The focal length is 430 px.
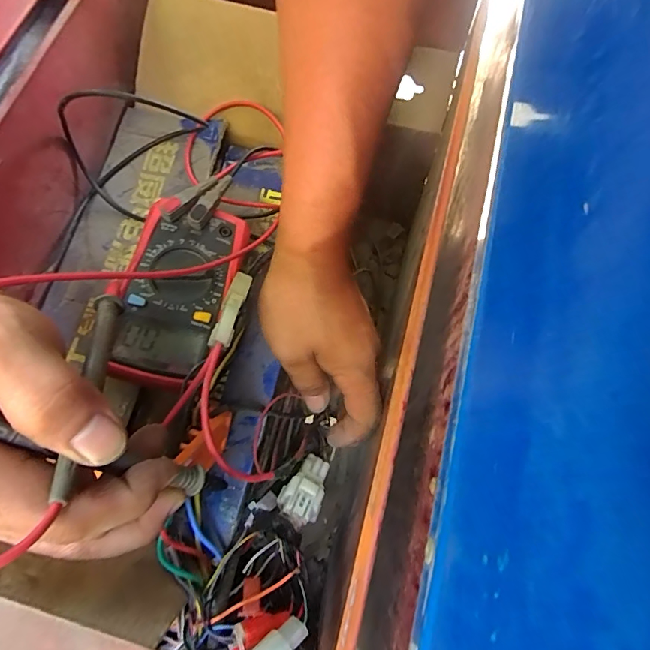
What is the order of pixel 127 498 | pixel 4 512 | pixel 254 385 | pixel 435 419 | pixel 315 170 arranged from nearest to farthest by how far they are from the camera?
pixel 4 512, pixel 127 498, pixel 435 419, pixel 315 170, pixel 254 385

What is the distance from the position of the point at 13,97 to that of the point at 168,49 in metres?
0.13

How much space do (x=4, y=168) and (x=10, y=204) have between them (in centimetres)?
2.3

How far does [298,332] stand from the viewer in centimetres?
27.0

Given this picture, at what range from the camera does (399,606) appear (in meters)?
0.18

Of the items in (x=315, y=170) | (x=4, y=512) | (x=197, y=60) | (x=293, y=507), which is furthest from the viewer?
(x=197, y=60)

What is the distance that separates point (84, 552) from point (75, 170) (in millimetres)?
274

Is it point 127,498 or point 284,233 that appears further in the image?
point 284,233

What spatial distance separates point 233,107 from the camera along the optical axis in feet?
1.15

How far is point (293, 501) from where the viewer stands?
0.28 metres

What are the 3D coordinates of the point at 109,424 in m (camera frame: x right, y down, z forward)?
(-0.083, 0.038, 0.165)

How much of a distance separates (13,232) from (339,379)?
24.0 centimetres

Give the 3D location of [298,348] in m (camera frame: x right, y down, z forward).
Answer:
(-0.017, 0.015, 0.272)

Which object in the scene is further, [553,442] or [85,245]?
[85,245]

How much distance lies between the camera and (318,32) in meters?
0.22

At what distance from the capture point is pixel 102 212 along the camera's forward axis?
34.3 cm

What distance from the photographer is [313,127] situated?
9.60 inches

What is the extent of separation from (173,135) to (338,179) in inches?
7.34

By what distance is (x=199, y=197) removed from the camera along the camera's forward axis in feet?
0.97

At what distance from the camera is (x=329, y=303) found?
0.27 m

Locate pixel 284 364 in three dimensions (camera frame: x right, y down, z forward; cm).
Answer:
(-2.6, 2.6, 28.0)

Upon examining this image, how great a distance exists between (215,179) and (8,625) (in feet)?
0.87

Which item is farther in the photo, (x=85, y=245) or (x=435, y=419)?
(x=85, y=245)
